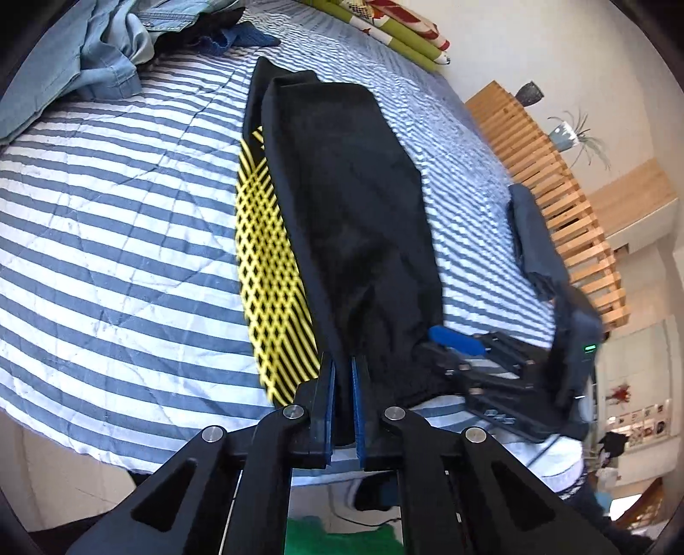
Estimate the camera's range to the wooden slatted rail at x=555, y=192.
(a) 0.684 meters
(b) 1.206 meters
(a) 0.684 meters

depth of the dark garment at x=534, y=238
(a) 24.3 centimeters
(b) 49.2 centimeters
(b) 49.2 centimeters

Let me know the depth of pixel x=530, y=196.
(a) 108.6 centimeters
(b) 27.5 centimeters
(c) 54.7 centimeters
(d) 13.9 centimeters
(c) 54.7 centimeters

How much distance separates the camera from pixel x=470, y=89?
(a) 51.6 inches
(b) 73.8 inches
(a) 51.6 inches

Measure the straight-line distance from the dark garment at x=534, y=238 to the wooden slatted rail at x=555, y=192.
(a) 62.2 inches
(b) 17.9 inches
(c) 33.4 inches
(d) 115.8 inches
(b) 17.9 inches

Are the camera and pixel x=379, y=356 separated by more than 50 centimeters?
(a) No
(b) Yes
(a) No

